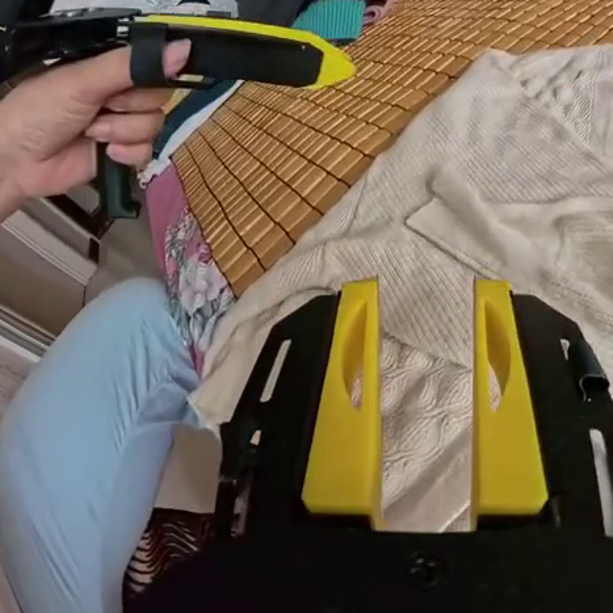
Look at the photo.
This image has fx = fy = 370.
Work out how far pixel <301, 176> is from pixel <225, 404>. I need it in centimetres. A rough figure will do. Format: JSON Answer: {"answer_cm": 26}
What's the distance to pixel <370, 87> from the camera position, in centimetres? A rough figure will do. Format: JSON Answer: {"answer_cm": 45}
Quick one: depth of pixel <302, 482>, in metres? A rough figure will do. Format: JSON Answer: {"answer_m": 0.07}
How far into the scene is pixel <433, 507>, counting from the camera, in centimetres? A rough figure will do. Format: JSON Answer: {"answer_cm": 17}
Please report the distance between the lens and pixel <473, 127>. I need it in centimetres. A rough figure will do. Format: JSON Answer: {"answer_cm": 28}
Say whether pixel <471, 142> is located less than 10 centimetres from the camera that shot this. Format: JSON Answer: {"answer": false}
